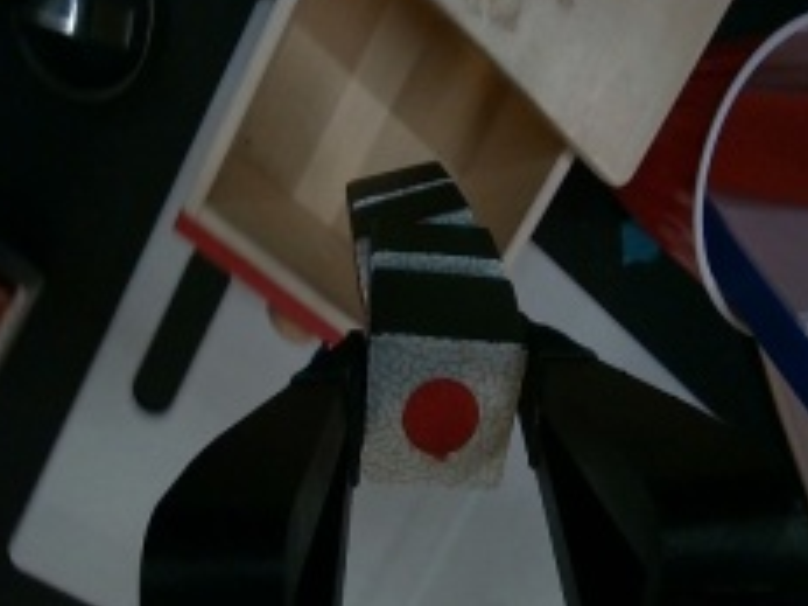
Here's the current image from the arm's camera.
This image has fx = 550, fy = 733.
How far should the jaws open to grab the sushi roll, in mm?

Approx. 34 mm.

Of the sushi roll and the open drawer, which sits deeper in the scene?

The open drawer.

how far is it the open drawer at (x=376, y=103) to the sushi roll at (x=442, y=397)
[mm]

Approx. 199 mm.

